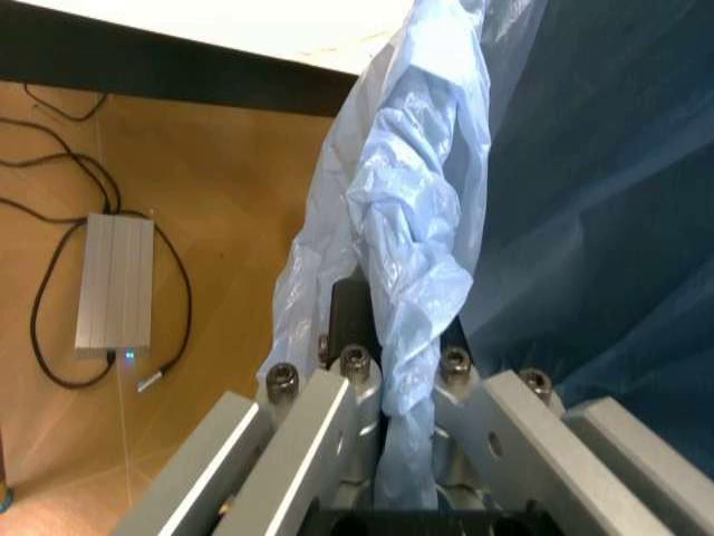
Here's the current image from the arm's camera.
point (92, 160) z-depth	0.905 m
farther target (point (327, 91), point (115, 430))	Point (115, 430)
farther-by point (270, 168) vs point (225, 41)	0.986 m
